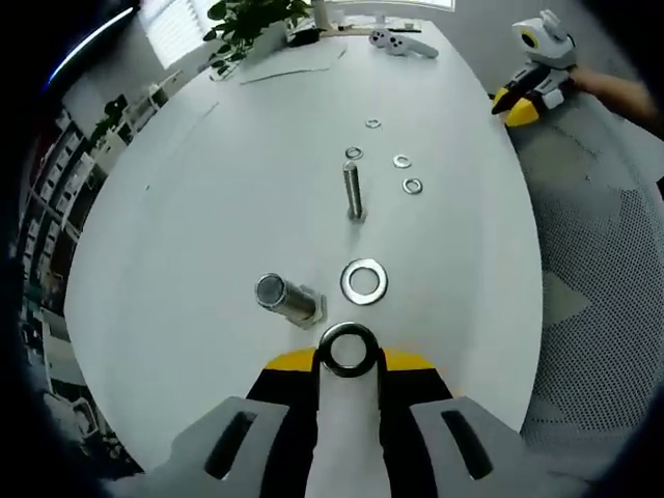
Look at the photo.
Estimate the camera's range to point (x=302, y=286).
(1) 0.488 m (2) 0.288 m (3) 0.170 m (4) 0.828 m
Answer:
3
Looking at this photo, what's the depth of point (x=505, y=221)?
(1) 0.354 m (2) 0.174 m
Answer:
2
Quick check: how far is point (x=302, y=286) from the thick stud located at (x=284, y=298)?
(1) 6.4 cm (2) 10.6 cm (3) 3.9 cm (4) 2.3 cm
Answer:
1
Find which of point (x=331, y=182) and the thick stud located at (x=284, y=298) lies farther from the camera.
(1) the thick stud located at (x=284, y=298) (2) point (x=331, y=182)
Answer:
2
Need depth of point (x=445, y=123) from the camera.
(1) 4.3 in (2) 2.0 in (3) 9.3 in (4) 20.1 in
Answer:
3
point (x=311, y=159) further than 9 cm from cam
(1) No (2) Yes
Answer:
2
